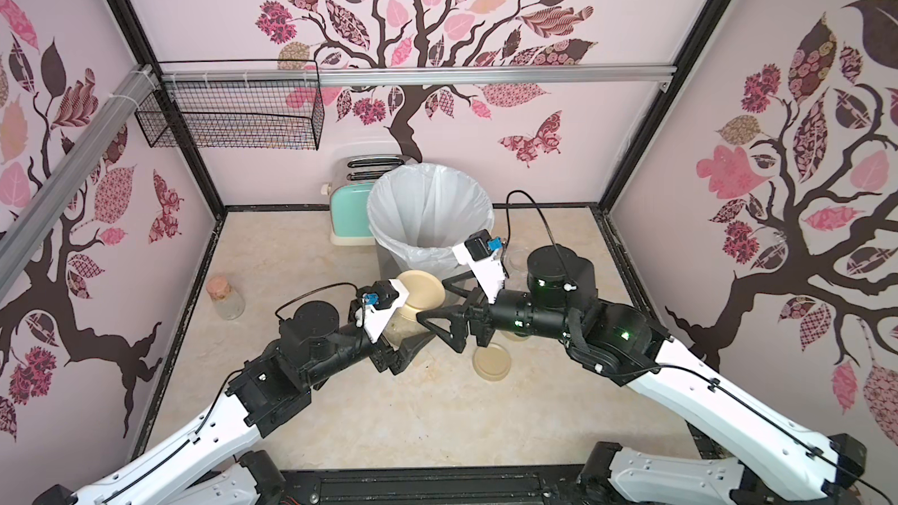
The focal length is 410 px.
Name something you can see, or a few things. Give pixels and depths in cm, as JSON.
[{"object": "small jar pink lid", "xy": [227, 300], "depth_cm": 93.8}, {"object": "mint green toaster", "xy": [349, 196], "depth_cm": 102.5}]
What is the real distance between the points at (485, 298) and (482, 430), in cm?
43.5
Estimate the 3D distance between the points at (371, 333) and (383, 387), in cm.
35.7
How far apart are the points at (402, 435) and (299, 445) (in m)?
0.209
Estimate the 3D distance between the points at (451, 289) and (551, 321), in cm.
18.0
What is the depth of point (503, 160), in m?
1.174
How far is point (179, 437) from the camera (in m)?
0.459
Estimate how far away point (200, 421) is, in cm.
47.3
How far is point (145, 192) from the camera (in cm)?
87.0
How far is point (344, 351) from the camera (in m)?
0.567
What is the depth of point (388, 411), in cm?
86.1
